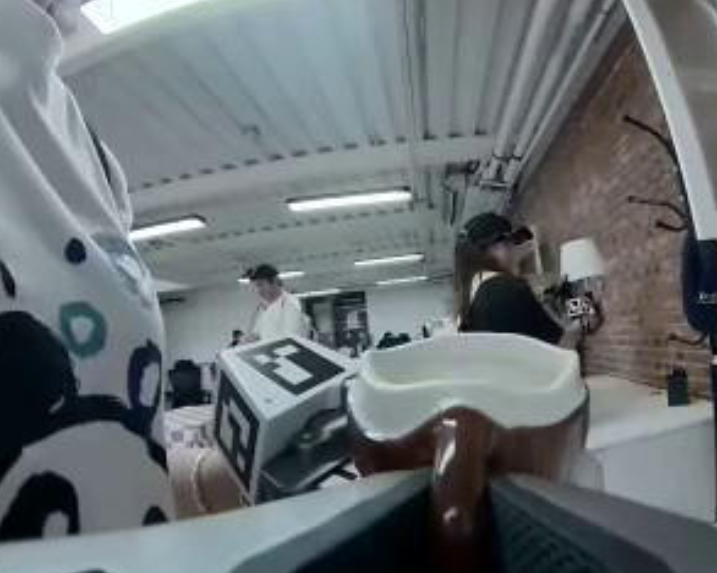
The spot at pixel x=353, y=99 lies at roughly 108.6 inches from the camera.
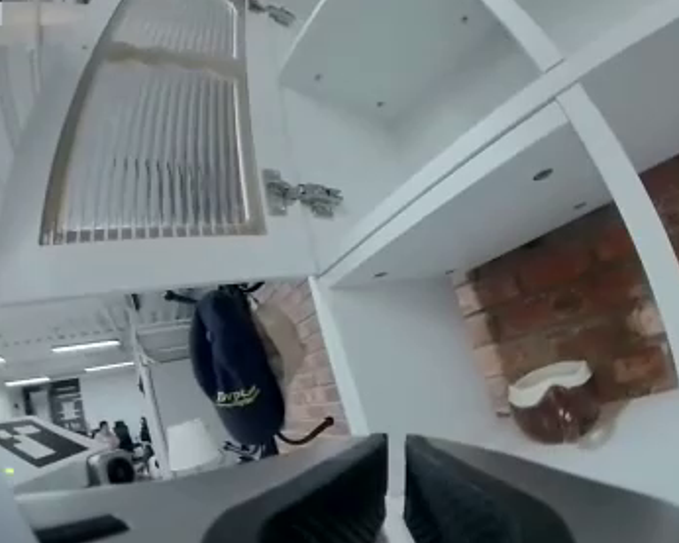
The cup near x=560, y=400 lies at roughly 8.3 inches from the camera.
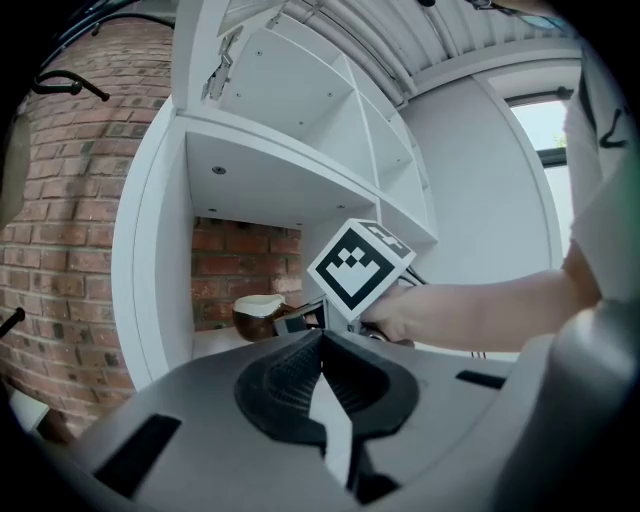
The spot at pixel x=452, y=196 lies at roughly 25.4 inches from the camera.
